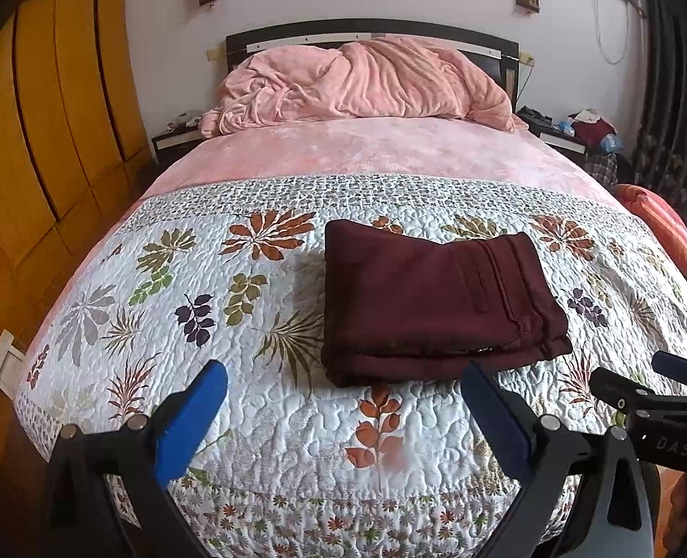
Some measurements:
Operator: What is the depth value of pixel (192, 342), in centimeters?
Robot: roughly 33.0 centimeters
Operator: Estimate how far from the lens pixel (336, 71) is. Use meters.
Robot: roughly 1.022 meters
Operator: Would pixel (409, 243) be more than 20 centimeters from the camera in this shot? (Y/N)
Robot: Y
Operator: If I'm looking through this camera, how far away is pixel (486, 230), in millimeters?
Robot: roughly 483 millimeters
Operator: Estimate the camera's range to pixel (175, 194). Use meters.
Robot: roughly 0.657 meters
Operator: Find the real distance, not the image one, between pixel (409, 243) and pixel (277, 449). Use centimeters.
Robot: roughly 28.4 centimeters
